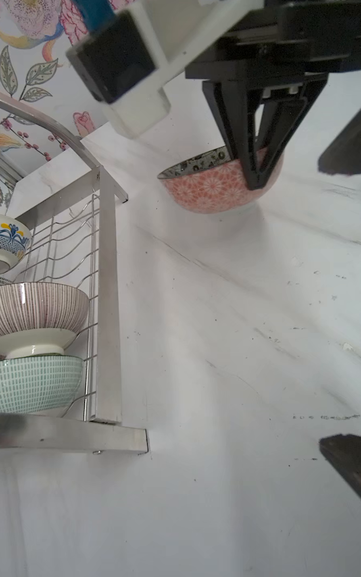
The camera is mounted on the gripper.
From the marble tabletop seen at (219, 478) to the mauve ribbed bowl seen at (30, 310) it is 0.208 meters.
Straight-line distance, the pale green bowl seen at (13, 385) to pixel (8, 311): 0.071 meters.
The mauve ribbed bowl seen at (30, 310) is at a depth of 0.247 meters.
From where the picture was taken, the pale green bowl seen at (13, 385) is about 0.201 meters away.
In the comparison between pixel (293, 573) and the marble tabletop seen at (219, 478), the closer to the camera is pixel (293, 573).
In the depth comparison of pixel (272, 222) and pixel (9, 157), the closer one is pixel (272, 222).
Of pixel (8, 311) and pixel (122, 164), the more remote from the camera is pixel (122, 164).
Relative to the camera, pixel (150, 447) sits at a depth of 0.242 meters.
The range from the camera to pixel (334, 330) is 0.225 meters.
